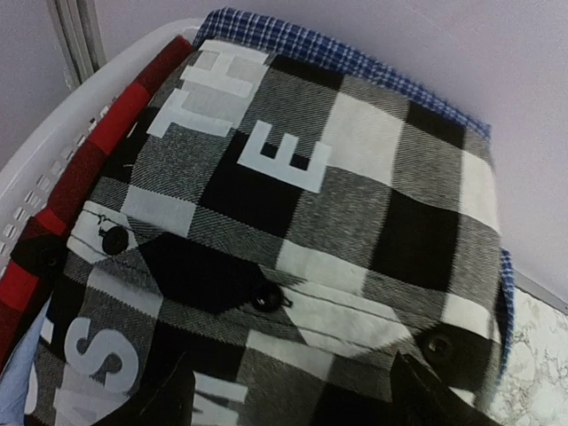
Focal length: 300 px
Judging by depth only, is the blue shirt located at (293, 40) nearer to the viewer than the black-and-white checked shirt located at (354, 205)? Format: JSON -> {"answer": false}
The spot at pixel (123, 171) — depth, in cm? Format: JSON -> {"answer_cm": 11.7}
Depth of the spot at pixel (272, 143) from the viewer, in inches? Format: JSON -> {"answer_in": 5.0}
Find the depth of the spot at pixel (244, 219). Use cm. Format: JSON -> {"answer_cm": 11.6}
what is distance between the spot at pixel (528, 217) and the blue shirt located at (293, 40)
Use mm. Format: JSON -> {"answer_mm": 278}
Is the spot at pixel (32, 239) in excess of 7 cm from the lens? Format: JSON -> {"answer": true}
